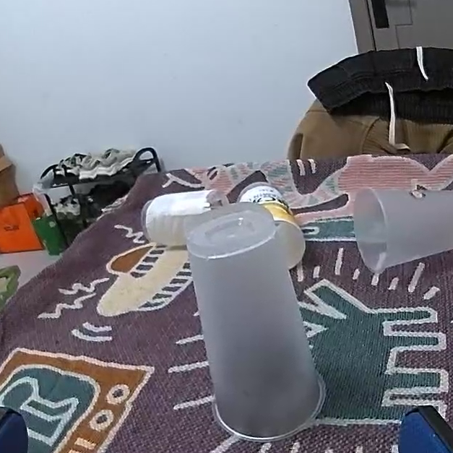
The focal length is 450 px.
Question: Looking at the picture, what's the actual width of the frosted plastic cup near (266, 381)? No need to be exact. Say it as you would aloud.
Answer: six centimetres

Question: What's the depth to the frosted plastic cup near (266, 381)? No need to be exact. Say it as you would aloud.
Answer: twenty-eight centimetres

